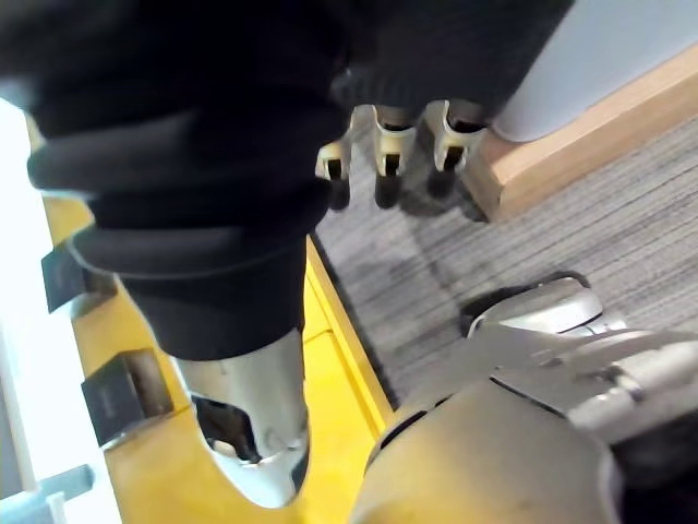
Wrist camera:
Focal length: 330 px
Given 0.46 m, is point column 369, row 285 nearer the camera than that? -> no
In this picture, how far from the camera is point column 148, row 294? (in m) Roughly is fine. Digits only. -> 0.06
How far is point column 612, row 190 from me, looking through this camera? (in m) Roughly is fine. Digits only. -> 0.50
